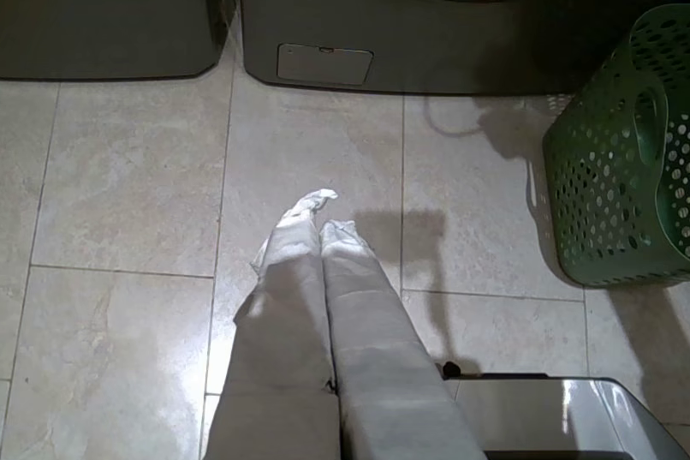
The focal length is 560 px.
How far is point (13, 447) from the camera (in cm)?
96.4
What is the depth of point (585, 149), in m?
0.901
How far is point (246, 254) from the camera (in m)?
1.034
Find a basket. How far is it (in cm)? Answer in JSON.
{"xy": [687, 142], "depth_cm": 100.2}
